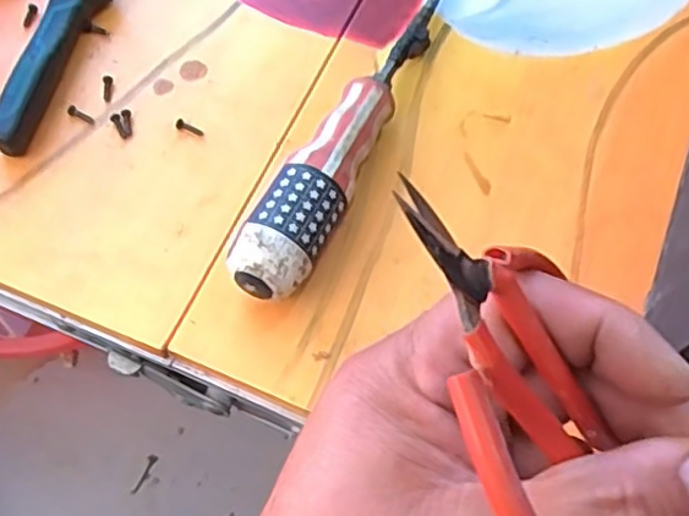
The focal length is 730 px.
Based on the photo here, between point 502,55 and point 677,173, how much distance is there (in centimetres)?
9.9

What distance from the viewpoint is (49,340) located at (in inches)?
28.63

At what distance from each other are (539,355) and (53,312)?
212 mm

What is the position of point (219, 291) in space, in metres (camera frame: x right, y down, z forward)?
(-0.052, 0.014, 0.297)

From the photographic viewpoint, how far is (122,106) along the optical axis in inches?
13.19

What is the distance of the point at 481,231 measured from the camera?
0.319 meters

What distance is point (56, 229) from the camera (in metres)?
0.309

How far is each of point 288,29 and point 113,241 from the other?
13.9cm

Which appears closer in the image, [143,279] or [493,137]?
[143,279]

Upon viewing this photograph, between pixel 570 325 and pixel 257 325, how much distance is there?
15.0 cm

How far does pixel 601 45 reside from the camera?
37.8 centimetres

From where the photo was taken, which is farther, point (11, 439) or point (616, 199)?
point (11, 439)

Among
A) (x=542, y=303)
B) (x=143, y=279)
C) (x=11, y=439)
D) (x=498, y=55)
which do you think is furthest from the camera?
(x=11, y=439)

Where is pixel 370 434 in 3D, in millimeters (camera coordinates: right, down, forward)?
(6, 40, 163)

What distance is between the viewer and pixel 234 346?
0.291m

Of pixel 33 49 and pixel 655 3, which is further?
pixel 655 3

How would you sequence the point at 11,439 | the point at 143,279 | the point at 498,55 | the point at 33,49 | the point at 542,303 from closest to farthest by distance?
1. the point at 542,303
2. the point at 143,279
3. the point at 33,49
4. the point at 498,55
5. the point at 11,439

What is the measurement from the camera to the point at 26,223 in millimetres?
309

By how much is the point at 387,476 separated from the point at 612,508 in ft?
0.155

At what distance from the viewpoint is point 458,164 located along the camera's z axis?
0.337m

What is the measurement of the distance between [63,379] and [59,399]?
0.075ft

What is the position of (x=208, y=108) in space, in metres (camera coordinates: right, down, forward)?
(-0.064, -0.070, 0.342)

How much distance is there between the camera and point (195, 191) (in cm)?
31.8
